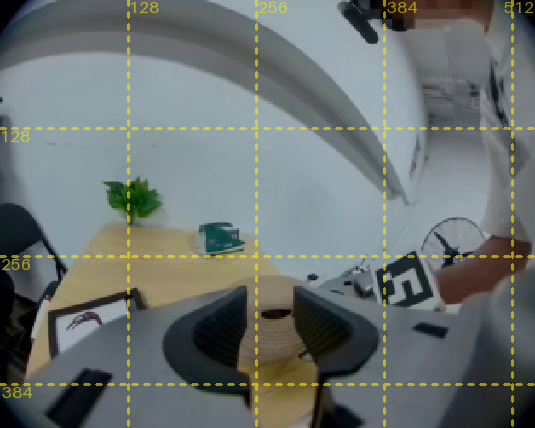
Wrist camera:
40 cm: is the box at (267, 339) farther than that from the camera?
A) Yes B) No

B)

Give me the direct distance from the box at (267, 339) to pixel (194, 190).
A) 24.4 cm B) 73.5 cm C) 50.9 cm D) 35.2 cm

C)

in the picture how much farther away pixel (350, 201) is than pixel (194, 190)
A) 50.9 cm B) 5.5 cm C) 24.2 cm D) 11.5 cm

A)

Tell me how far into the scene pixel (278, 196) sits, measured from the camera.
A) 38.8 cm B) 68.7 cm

B)

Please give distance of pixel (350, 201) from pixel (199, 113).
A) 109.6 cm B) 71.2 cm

A)

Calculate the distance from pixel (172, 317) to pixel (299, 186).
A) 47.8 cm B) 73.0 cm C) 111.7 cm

B)

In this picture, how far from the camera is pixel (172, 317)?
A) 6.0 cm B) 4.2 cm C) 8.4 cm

A)

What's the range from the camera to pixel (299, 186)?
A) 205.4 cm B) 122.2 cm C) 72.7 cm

C)

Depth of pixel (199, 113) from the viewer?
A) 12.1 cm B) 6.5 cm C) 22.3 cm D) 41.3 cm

D)

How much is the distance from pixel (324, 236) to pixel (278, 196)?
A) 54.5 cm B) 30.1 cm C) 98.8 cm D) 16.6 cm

A)

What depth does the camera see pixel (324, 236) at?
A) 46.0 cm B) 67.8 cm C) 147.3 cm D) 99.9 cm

D)

